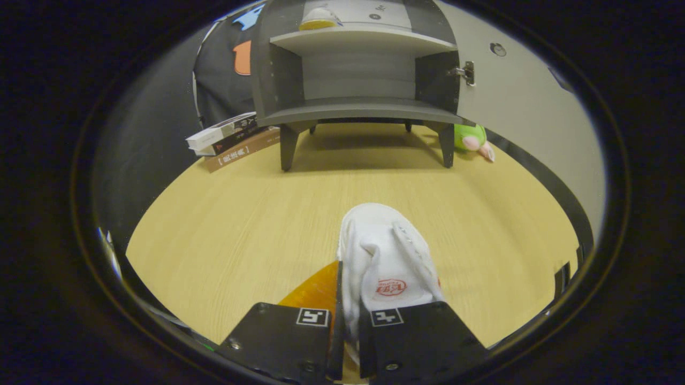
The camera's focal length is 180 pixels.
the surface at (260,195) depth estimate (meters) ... 0.274
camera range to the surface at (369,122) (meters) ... 0.644
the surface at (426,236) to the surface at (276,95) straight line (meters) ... 0.368
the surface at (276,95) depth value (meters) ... 0.257
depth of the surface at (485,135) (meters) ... 0.335
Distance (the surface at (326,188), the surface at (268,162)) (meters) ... 0.196
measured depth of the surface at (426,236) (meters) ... 0.194
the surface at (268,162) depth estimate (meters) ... 0.378
